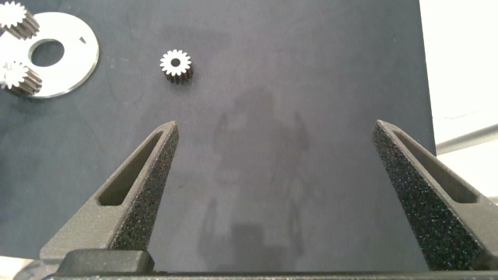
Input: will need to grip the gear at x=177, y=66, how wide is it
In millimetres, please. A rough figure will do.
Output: 42
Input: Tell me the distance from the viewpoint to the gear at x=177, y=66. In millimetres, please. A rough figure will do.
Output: 366
